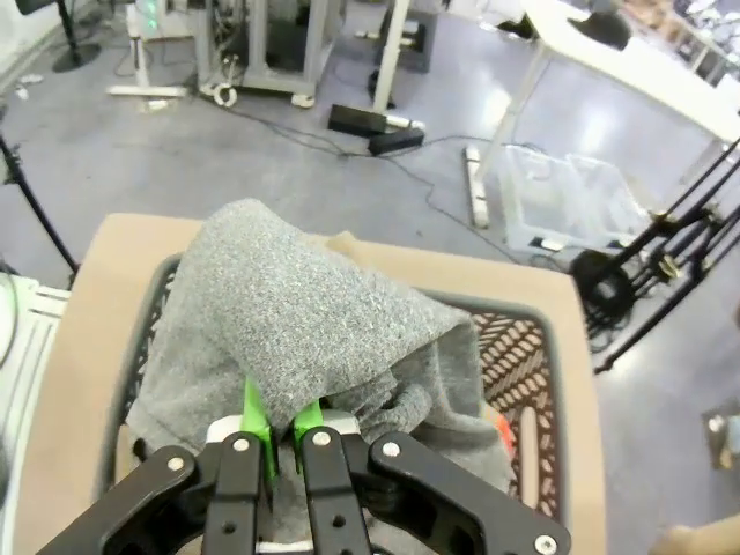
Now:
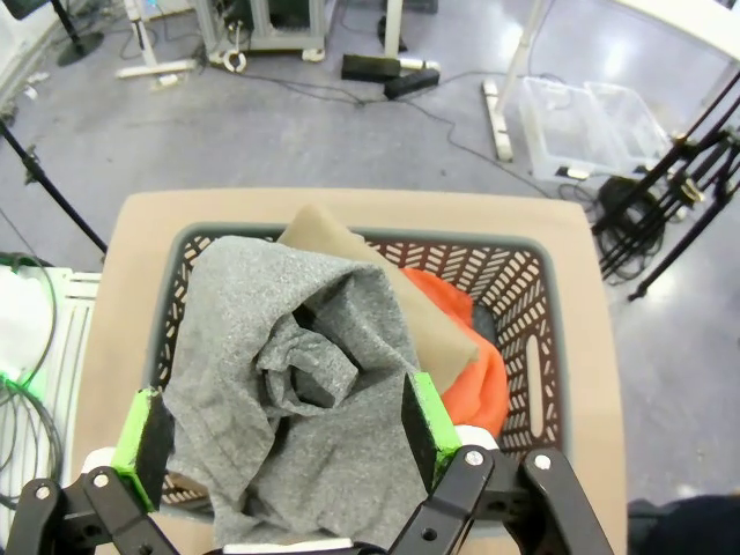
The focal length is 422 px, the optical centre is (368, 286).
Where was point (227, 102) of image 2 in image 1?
[212, 136]
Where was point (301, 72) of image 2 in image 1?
[288, 116]
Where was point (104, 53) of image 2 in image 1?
[99, 67]
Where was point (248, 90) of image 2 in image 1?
[234, 127]
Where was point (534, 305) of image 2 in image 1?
[532, 376]
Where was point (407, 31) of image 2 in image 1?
[397, 89]
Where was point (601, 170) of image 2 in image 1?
[575, 243]
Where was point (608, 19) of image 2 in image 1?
[595, 94]
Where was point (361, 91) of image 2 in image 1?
[345, 143]
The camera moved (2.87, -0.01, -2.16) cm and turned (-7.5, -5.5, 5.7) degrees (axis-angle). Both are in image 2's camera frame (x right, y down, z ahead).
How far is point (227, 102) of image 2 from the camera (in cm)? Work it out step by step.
Match in image 1: (212, 136)
Lens distortion: too large to triangulate
Estimated depth ≈ 171.2 cm
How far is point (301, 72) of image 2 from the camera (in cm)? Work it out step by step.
Match in image 1: (288, 116)
Lens distortion: too large to triangulate
Estimated depth ≈ 180.9 cm
